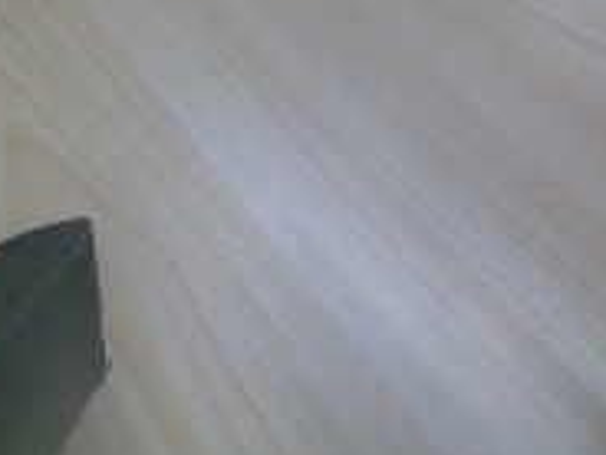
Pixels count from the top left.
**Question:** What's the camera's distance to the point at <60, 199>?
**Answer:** Maybe 17.3 cm.

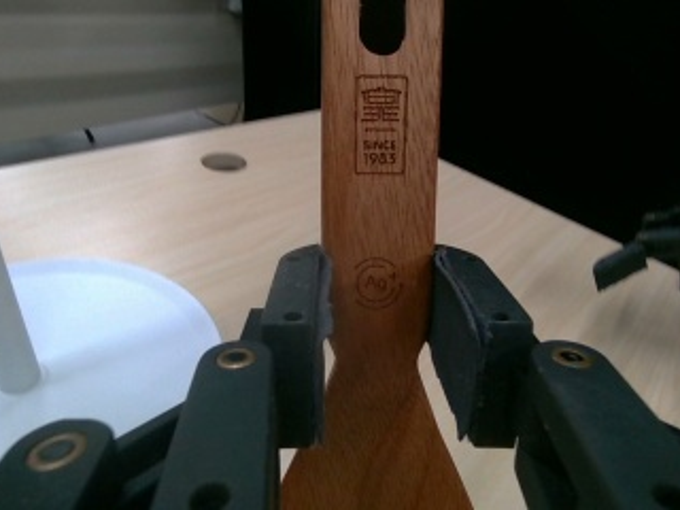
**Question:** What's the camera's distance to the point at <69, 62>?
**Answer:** Maybe 137.8 cm.

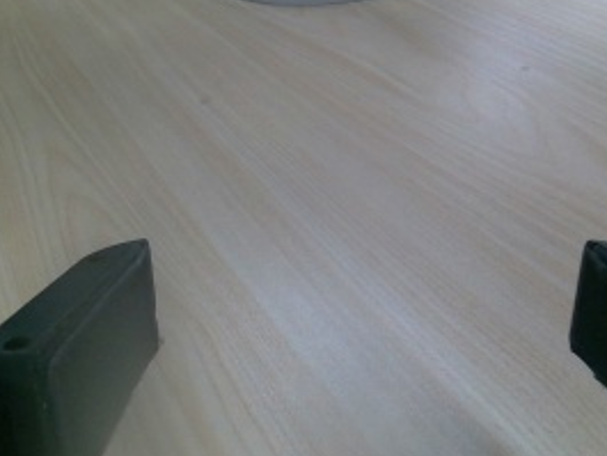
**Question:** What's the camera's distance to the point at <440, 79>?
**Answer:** Maybe 24.4 cm.

